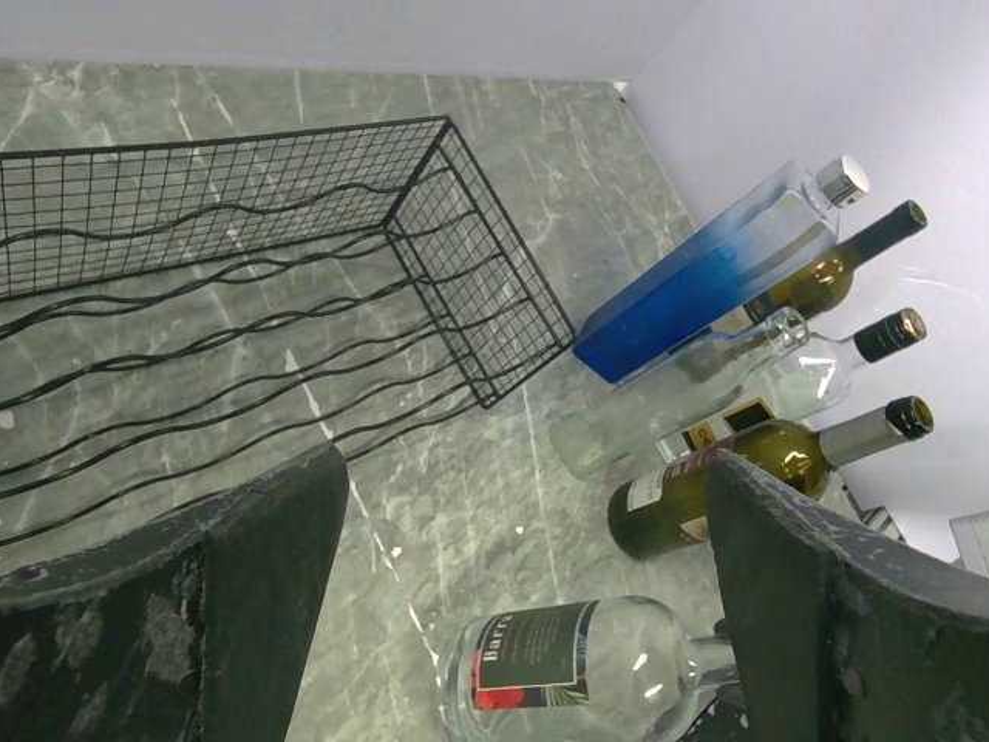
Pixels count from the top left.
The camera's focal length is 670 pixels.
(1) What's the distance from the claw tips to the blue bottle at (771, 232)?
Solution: roughly 16.8in
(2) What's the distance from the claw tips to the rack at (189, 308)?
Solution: roughly 16.9in
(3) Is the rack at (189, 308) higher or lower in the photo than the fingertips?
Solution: higher
